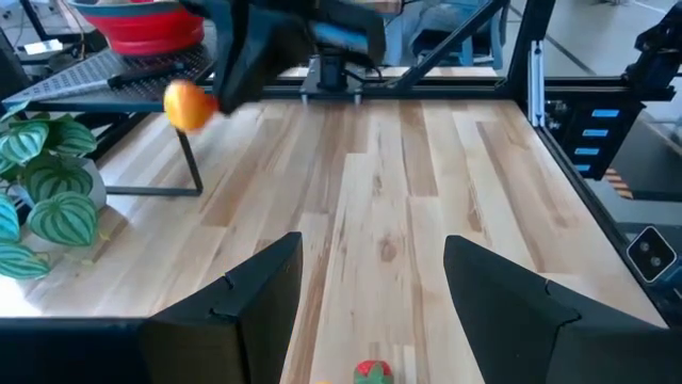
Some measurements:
If image x increased to the left instead, would the x of the orange fruit at (190,106) minus the x of the strawberry at (377,368) be negative or positive?
Answer:
Positive.
For a person facing the camera, which one is on their right, the strawberry at (377,368) or the orange fruit at (190,106)?
Answer:
The orange fruit.
If you rotated this photo by 180 degrees, would the strawberry at (377,368) be the lower of the two, compared with the orange fruit at (190,106)?
Answer:
No.
